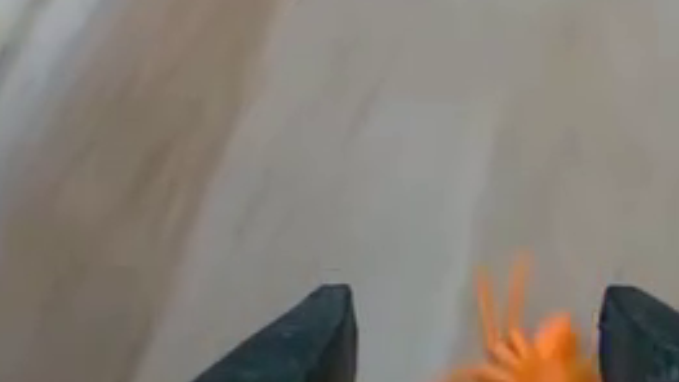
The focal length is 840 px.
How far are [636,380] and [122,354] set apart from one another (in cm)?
7.4

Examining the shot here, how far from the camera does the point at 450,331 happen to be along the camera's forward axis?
12.4cm

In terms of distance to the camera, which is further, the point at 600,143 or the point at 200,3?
the point at 200,3

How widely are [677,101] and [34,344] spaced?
0.111 metres

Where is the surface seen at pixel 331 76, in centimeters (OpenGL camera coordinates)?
(-0.1, 2.0, -15.0)

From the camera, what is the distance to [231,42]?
15.6 centimetres

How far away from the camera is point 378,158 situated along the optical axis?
0.460 feet

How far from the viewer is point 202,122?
147mm

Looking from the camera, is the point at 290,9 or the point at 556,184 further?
the point at 290,9

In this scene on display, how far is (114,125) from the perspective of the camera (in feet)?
0.488

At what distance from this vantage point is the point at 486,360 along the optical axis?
4.75 inches

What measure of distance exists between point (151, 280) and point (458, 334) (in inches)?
1.89

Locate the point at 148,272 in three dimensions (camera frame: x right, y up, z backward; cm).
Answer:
(-2.9, -1.3, -13.3)

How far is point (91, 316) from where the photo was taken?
0.130m

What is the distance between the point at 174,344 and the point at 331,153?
40 mm

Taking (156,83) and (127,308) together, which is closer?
(127,308)

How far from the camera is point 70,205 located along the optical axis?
0.141 metres

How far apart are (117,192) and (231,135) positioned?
21 mm

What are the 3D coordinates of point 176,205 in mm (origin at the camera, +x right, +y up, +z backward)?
(-26, -2, -139)

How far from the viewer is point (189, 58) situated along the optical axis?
0.155 meters

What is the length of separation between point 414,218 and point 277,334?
5.0cm
